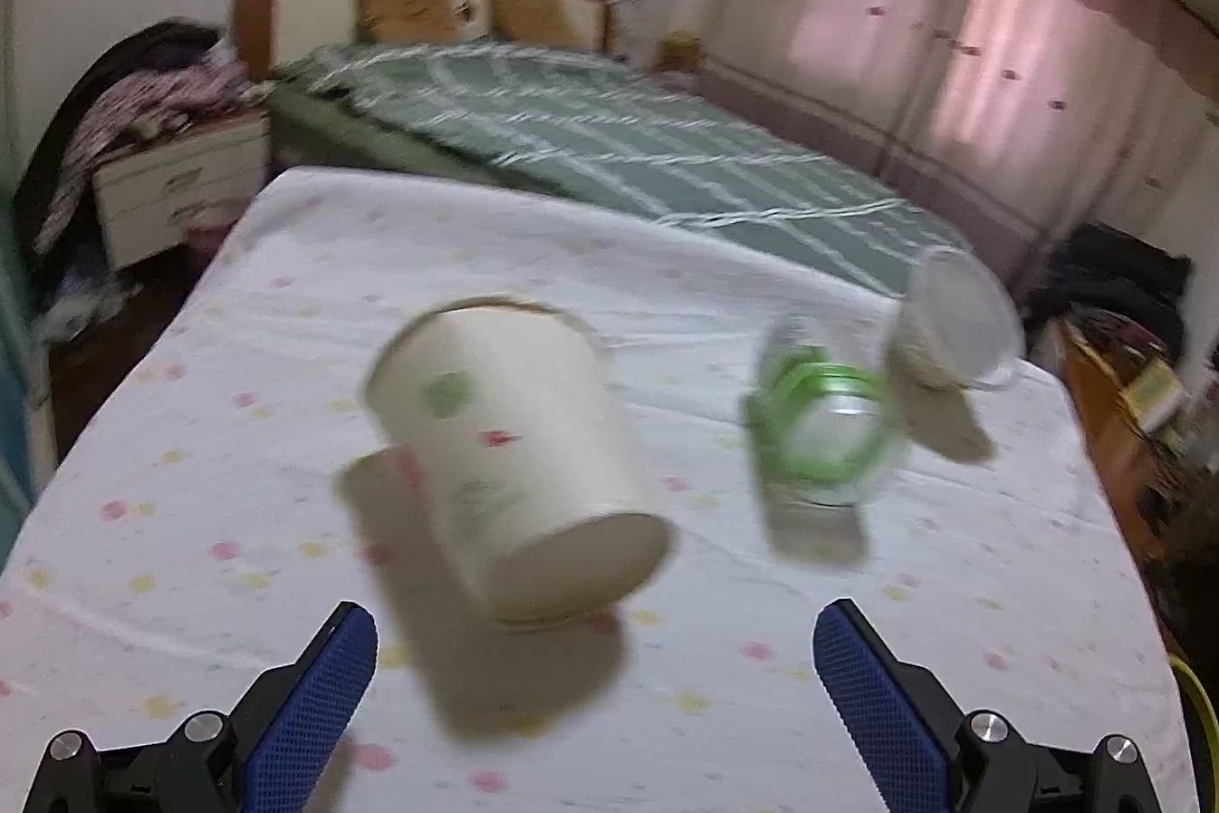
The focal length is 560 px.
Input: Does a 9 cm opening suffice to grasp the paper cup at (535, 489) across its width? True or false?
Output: true
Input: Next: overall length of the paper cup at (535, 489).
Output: around 9.7 cm
